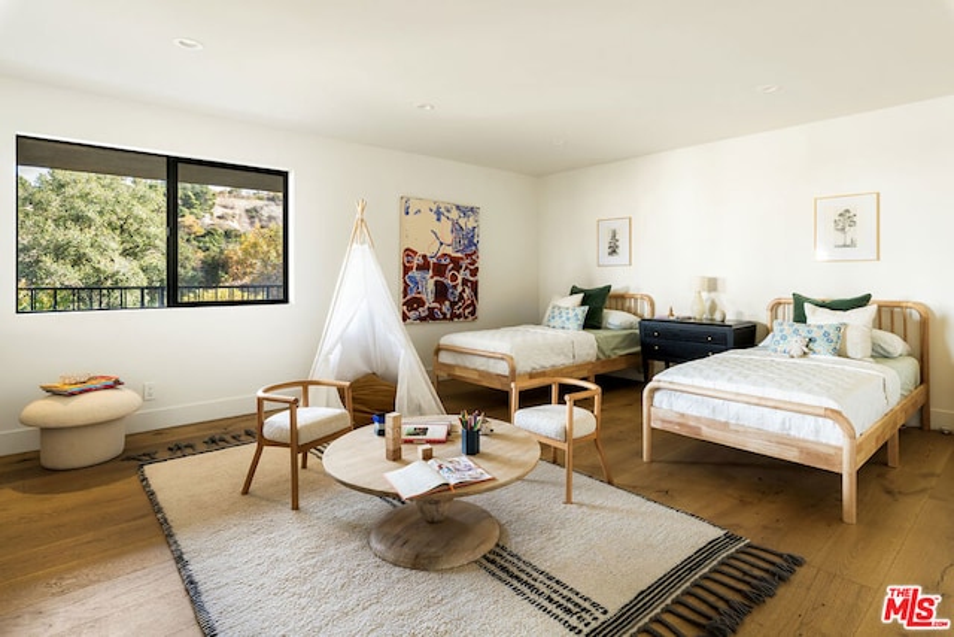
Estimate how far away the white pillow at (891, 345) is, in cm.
399.8
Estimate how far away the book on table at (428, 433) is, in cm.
272.3
